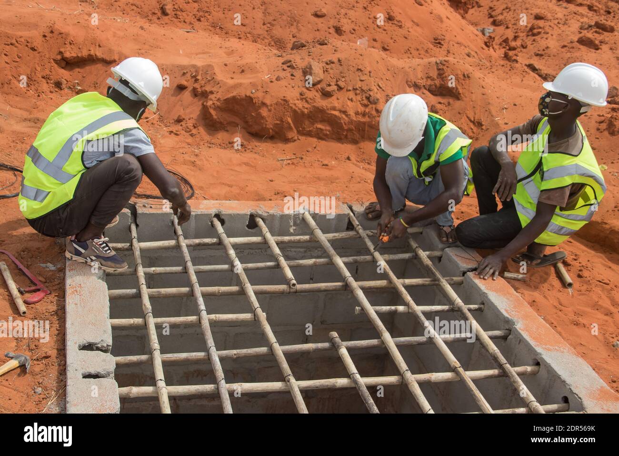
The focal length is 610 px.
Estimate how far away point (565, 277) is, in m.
4.504
